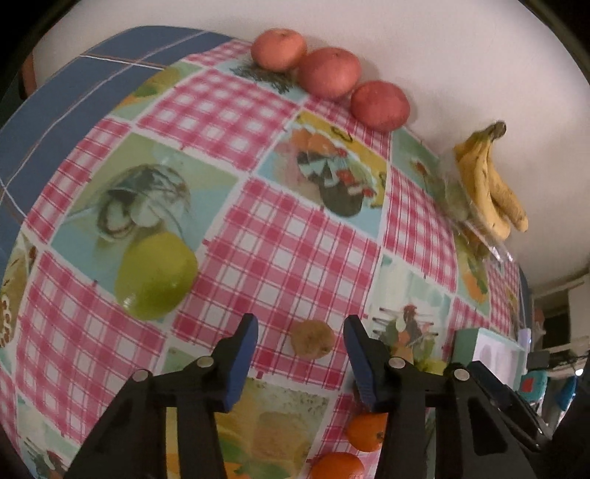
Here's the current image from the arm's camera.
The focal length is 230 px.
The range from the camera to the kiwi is 12.2 centimeters.
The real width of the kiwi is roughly 2.7 centimeters.
